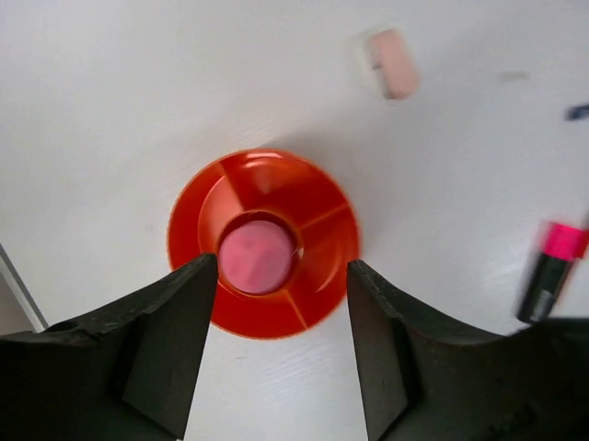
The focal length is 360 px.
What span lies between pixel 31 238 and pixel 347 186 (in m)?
0.335

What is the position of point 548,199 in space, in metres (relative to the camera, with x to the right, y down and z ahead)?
(0.250, -0.024, 0.353)

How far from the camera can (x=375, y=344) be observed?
9.5cm

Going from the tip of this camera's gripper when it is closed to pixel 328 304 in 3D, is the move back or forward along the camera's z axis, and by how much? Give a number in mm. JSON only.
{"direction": "forward", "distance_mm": 144}

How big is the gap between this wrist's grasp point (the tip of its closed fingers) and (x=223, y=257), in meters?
0.078

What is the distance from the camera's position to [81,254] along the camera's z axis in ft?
1.241

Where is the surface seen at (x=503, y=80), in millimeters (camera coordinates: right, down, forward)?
(199, -137, 341)

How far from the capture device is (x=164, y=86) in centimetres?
35.3

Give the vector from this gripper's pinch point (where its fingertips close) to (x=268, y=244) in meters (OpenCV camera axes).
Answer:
(-0.009, -0.004, 0.060)

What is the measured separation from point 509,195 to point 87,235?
431 mm

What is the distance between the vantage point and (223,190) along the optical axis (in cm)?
29.1

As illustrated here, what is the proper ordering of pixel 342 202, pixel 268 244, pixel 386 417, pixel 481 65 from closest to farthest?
pixel 386 417 → pixel 268 244 → pixel 342 202 → pixel 481 65

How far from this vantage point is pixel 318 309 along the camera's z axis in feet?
0.969

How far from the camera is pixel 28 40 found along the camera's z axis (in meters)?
0.353

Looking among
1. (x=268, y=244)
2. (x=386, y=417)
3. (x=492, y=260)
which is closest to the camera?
(x=386, y=417)

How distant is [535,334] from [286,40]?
1.182 feet

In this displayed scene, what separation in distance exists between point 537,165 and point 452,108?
10.1cm

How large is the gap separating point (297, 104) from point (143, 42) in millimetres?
162

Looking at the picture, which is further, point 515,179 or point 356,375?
point 356,375

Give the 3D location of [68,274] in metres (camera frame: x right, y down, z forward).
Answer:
(-0.241, 0.054, 0.382)

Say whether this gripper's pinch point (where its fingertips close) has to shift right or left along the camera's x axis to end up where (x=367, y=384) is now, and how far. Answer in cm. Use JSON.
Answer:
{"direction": "right", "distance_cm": 2.7}

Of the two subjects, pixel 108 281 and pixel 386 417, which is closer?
pixel 386 417

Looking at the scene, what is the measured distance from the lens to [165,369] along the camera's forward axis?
93 mm

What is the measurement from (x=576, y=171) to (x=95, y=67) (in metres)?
0.483

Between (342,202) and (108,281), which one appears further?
(108,281)

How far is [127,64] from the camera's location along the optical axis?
35.2 centimetres

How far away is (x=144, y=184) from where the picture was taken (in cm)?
36.6
